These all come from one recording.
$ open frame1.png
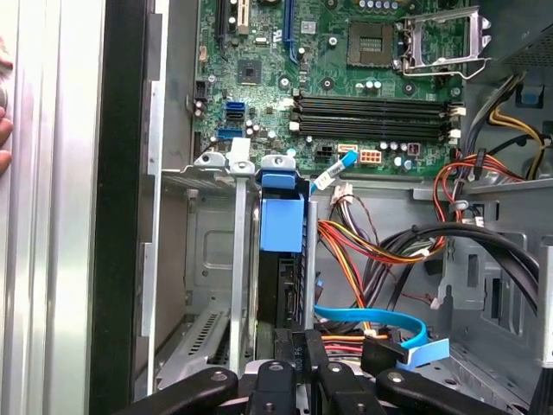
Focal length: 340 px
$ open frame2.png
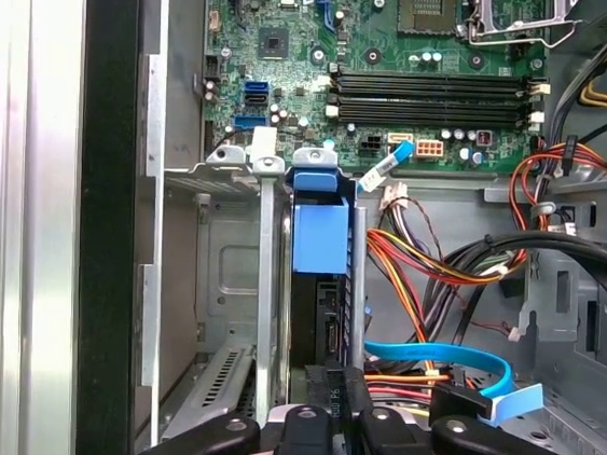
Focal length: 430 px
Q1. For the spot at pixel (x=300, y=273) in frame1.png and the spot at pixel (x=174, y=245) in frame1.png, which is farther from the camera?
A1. the spot at pixel (x=174, y=245) in frame1.png

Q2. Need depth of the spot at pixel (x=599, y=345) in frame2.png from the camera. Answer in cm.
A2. about 30.8cm

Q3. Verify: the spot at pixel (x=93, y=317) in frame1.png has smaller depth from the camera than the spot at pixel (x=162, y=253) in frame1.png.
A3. yep

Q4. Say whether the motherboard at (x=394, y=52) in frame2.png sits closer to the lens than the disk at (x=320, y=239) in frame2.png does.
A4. nope

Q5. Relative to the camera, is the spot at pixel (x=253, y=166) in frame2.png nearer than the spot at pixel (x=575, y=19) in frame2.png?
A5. yep

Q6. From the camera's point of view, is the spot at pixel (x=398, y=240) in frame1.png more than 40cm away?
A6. nope

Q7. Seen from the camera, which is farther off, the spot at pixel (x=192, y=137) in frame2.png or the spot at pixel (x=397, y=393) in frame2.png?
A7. the spot at pixel (x=192, y=137) in frame2.png

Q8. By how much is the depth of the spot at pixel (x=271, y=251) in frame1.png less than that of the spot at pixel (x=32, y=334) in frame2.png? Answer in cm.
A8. 15.1cm

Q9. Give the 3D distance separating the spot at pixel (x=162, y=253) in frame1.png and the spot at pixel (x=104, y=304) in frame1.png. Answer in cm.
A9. about 9.3cm

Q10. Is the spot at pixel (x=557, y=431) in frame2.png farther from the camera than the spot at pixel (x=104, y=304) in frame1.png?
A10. yep

